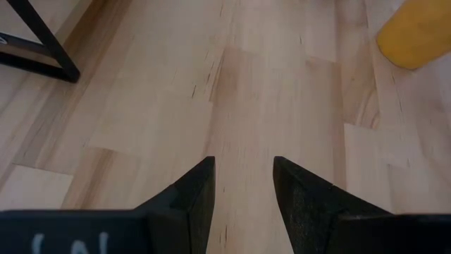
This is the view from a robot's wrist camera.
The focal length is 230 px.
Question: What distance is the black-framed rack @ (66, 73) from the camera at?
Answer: 0.187 meters

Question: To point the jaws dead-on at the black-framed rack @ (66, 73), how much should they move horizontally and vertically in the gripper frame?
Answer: Left: 0.143 meters, up: 0.035 meters

